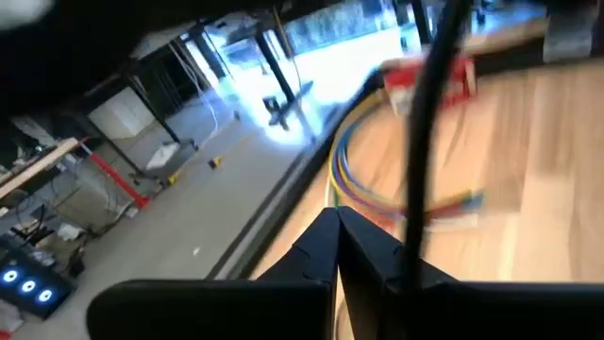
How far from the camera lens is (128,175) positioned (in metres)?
3.172

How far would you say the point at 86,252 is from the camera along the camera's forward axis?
2606mm

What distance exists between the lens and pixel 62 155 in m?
2.298

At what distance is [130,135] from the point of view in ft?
11.814

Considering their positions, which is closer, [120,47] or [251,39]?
[120,47]

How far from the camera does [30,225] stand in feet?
8.529

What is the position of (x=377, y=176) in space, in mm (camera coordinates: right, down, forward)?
(103, 5, 430)

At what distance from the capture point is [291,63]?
11.686 feet

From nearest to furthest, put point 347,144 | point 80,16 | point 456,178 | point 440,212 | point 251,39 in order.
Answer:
1. point 80,16
2. point 440,212
3. point 456,178
4. point 347,144
5. point 251,39

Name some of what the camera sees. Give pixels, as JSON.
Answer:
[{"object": "cord", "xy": [421, 161]}]

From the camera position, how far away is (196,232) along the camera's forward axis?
2.087 metres

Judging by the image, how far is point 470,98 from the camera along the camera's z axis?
0.467 m

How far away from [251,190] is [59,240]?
2007 mm

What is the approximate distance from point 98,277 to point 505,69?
266.6 cm

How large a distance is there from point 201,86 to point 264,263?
14.465 feet

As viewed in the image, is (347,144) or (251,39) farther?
(251,39)

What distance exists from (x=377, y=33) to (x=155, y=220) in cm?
288.4

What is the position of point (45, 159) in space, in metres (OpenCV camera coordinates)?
(-1.918, -0.102, 2.234)
